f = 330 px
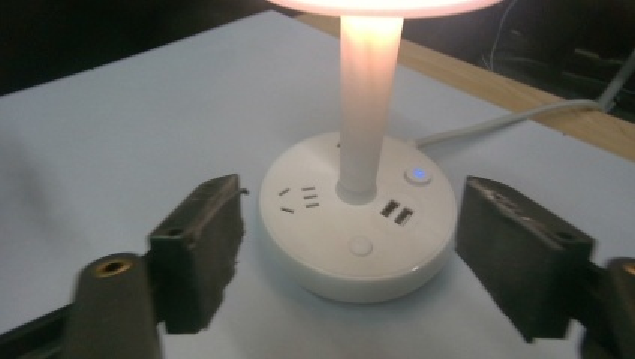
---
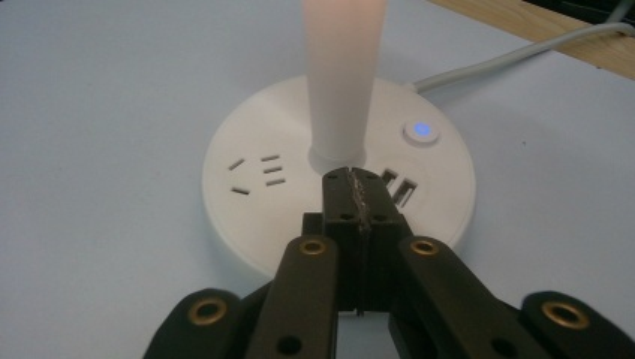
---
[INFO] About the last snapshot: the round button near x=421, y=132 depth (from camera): 14.3 cm.
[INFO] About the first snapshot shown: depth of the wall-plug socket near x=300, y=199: 18.7 cm.
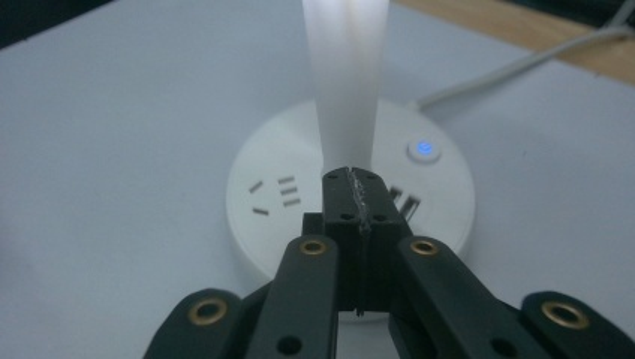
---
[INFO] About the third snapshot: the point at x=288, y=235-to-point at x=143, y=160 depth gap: 6.8 cm.
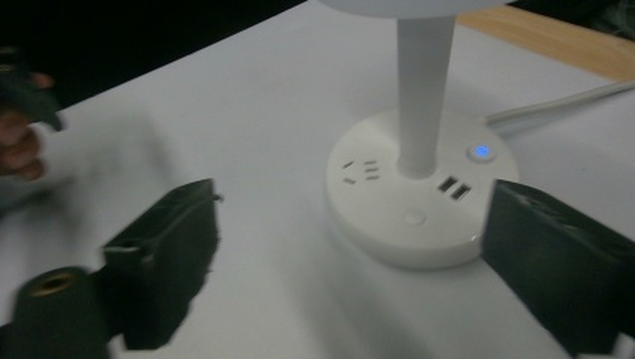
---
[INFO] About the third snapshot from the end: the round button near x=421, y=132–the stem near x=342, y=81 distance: 7.1 cm.
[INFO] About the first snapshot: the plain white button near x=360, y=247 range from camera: 16.5 cm.
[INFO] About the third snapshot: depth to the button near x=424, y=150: 15.6 cm.
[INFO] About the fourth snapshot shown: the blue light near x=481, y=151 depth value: 19.8 cm.
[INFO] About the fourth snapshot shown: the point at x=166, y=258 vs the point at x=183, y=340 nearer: The point at x=166, y=258.
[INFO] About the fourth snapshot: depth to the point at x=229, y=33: 45.0 cm.
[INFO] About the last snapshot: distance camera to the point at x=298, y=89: 32.5 cm.
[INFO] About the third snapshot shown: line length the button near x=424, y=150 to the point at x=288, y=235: 7.7 cm.
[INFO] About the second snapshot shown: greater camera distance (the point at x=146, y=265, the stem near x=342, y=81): The point at x=146, y=265.
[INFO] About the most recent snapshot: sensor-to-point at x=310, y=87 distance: 32.3 cm.
